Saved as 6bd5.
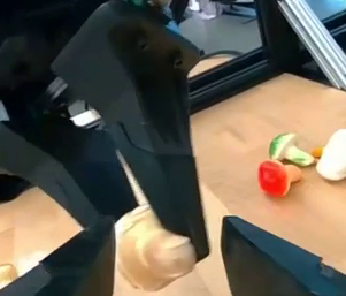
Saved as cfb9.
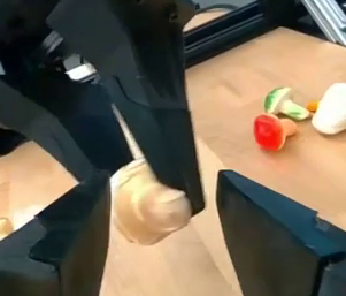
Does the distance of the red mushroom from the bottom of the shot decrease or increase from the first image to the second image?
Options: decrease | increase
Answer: increase
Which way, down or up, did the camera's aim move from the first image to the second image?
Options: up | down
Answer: down
